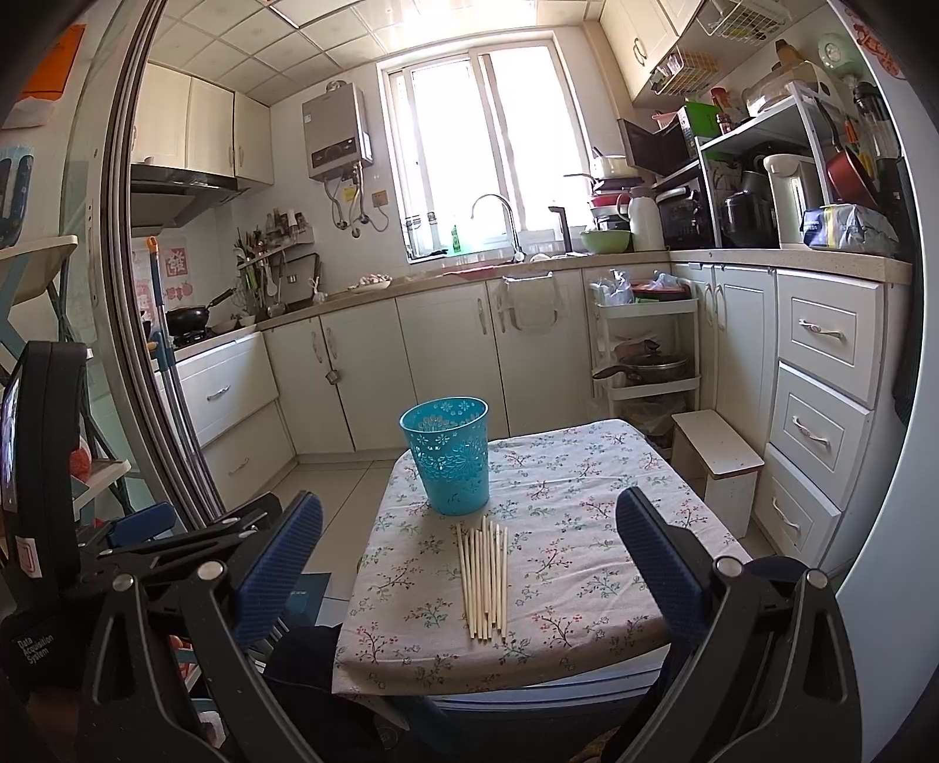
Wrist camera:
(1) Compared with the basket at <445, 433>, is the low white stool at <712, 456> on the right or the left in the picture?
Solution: Right.
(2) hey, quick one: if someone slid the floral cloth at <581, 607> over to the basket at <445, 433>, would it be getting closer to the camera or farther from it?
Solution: Farther.
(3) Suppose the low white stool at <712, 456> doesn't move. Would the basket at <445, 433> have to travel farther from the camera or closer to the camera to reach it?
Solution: Farther.
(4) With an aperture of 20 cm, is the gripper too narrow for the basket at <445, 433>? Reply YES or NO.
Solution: NO.
